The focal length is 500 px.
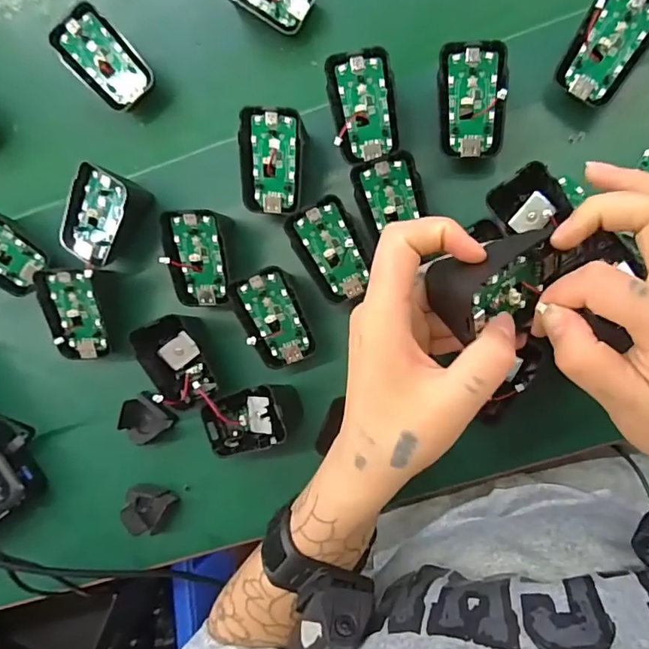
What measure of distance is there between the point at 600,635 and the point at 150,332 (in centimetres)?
32.7

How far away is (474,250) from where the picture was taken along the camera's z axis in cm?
21.6

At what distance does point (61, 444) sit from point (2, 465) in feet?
0.127

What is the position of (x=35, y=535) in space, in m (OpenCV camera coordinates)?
(-0.222, 0.169, 0.438)

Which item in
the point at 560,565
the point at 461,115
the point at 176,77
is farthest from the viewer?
the point at 176,77

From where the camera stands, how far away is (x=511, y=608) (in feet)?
0.766

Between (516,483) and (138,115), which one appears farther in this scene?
(138,115)

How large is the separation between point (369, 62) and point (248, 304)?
0.598 feet

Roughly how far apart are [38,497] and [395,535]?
0.952 feet

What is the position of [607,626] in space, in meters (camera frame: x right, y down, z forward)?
(0.133, 0.142, 0.210)

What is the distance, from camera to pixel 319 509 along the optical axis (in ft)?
0.877

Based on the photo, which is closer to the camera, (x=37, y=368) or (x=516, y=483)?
(x=516, y=483)

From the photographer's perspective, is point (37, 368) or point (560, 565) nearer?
point (560, 565)

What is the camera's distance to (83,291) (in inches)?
15.62

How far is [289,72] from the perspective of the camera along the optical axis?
0.401 meters

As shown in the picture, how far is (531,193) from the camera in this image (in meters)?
0.310

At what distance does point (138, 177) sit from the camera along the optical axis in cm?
42.5

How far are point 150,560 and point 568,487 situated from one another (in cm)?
33.8

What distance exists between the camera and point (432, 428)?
0.216m

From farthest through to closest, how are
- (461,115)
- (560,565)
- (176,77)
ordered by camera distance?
(176,77), (461,115), (560,565)

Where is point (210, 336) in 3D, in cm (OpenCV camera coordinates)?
(-8.1, 1.0, 39.8)

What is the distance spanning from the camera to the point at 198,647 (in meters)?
0.339
